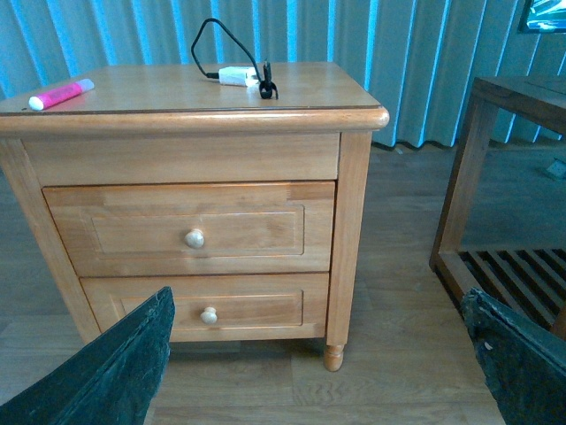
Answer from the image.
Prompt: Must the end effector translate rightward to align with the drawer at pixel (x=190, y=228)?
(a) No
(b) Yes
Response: (a) No

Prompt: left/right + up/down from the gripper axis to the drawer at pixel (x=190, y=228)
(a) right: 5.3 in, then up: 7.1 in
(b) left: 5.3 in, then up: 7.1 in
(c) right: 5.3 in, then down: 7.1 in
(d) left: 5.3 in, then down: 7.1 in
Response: (d) left: 5.3 in, then down: 7.1 in

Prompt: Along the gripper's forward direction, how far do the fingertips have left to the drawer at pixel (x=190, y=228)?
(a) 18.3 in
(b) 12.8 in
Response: (b) 12.8 in

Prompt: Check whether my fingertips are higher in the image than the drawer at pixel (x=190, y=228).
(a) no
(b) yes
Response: (a) no

